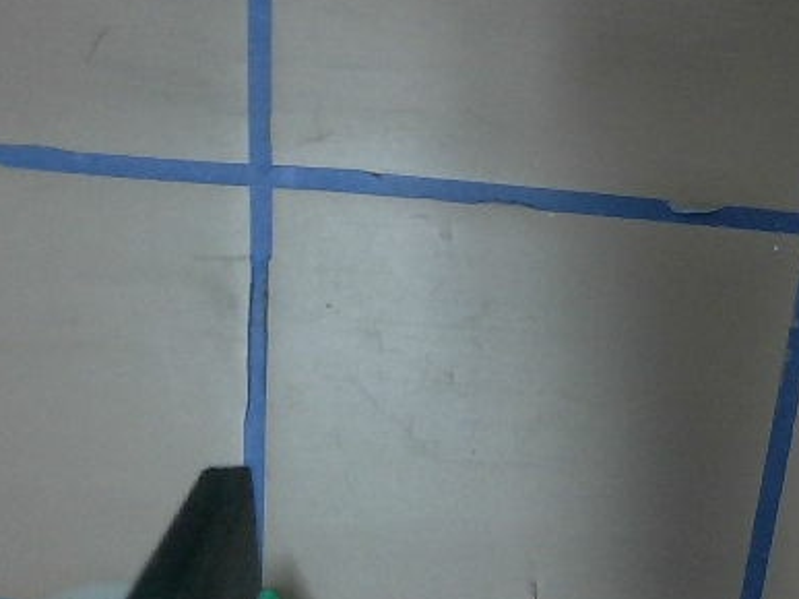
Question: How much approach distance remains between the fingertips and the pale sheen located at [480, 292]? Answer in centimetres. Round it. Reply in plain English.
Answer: Measured along the approach axis, the fingertips are short of the pale sheen located at [480, 292] by 28 centimetres.

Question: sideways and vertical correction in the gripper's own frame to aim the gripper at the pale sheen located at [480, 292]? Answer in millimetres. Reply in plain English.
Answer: To center the pale sheen located at [480, 292] on the tool axis, the gripper moves 16 millimetres left and 40 millimetres down.

